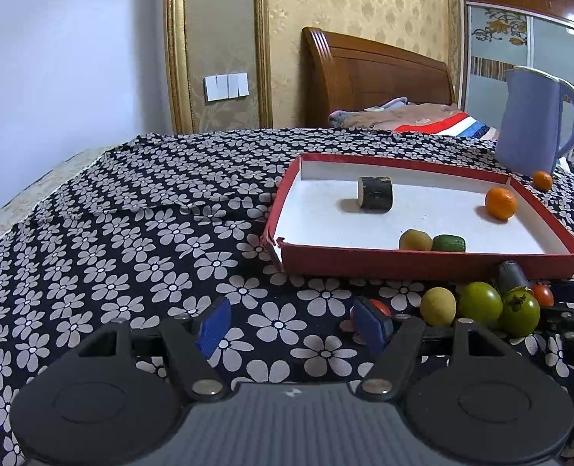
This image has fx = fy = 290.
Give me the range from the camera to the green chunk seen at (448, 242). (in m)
~0.211 m

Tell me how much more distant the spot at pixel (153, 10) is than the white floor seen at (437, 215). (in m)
~0.397 m

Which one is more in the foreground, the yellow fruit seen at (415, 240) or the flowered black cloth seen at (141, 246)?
the yellow fruit

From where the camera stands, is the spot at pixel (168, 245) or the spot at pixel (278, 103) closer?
the spot at pixel (168, 245)

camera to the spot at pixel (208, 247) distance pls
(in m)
~0.260 m

